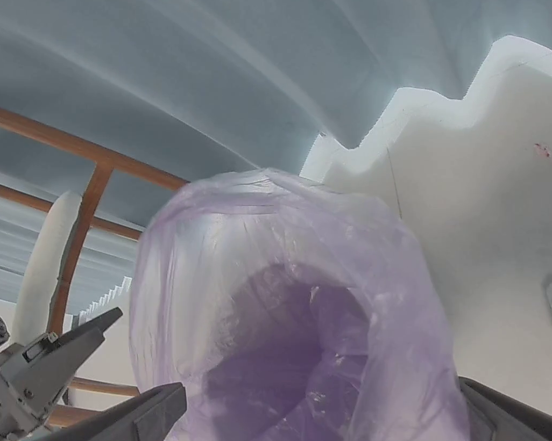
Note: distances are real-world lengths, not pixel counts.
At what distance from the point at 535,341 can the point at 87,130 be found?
2.739ft

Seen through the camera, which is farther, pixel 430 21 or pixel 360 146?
pixel 360 146

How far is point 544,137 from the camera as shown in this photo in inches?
11.03

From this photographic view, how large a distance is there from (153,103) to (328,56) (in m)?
0.299

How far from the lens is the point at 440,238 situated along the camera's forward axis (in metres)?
0.369

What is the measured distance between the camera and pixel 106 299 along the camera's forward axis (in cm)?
188.4

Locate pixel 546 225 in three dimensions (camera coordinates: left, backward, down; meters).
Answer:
(-0.342, -0.254, -0.003)

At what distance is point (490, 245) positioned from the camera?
30.8 centimetres

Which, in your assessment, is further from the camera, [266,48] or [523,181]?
[266,48]

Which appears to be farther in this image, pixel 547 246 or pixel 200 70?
pixel 200 70

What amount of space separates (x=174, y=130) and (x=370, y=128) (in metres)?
0.378

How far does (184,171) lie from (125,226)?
0.281 m

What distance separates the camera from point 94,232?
0.871 m

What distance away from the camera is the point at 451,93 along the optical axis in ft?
1.282

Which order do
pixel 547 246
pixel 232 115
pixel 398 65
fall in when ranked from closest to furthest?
pixel 547 246
pixel 398 65
pixel 232 115

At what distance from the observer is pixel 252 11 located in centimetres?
33.7

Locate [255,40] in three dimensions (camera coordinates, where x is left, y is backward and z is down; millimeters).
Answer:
(34, -365, -257)

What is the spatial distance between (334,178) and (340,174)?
0.015m

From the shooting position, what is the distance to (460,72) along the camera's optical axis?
0.354 m

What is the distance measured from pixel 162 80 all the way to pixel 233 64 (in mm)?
124

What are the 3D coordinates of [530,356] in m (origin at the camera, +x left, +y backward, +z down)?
(-0.300, -0.219, 0.157)

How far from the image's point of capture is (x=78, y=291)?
1.758 meters

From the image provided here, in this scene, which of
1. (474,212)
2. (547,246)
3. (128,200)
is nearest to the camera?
(547,246)
